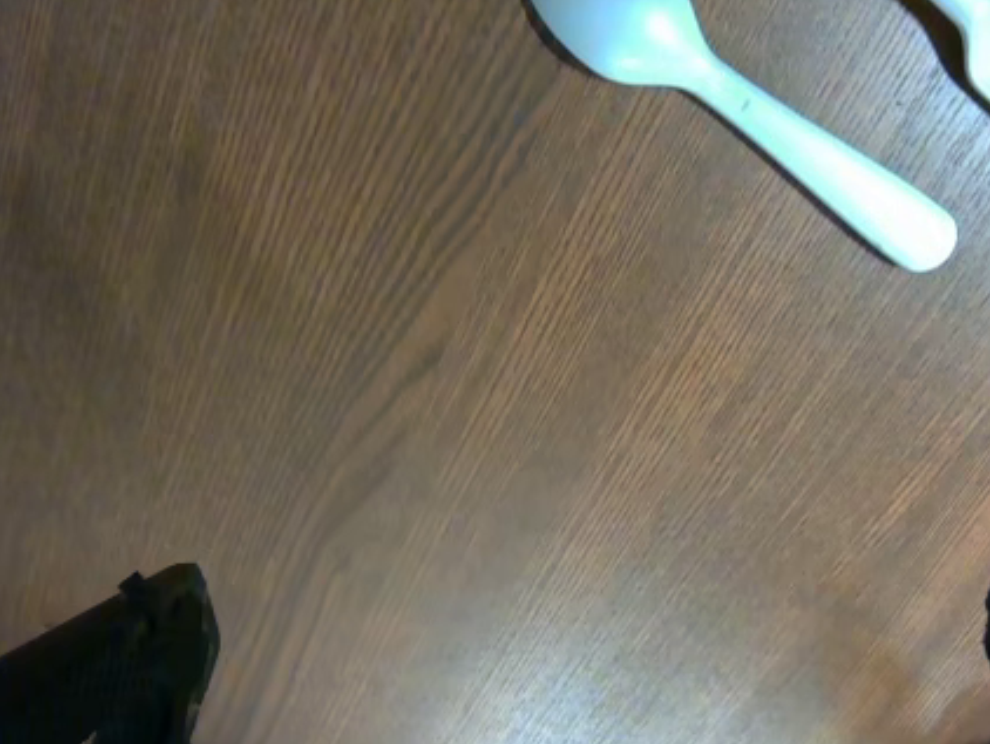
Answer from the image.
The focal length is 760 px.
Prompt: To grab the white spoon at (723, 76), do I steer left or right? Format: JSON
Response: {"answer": "right"}

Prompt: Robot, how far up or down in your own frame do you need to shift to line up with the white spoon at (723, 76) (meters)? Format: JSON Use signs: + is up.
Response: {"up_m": 0.046}

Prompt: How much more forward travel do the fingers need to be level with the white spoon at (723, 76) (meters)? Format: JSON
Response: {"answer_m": 0.162}

